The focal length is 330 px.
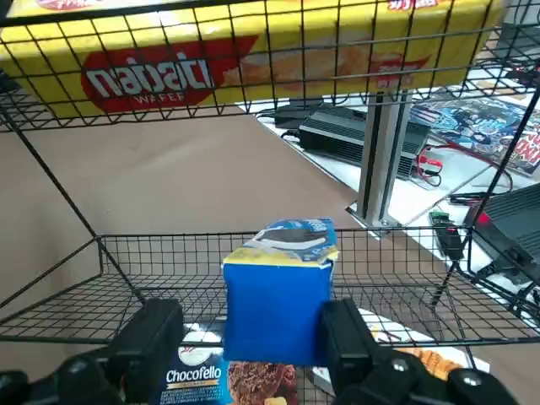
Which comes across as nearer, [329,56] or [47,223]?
[329,56]

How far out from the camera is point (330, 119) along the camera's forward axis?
0.711 m

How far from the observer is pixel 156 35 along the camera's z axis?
12.2 centimetres

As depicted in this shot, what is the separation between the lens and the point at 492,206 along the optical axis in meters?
0.493

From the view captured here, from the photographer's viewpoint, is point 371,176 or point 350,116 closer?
point 371,176

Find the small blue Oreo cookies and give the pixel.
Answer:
(277,310)

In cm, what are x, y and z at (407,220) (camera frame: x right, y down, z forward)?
(23.2, 2.5, 55.8)

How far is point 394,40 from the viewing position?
0.388 ft

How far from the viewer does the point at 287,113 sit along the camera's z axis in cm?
82.5

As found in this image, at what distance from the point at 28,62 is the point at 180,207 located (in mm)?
507

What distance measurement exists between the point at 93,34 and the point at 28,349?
504 millimetres

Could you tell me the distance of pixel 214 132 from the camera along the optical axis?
81.1 centimetres

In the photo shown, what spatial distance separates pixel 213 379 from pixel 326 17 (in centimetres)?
34.7

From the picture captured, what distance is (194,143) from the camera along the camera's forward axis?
78.5cm

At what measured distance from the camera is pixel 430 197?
23.29 inches

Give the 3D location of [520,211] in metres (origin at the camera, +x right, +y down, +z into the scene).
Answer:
(0.368, 0.008, 0.480)

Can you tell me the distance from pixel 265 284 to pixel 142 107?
101mm

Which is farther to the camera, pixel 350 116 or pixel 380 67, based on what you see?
pixel 350 116

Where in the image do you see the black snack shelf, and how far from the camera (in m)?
[186,252], 0.548 m
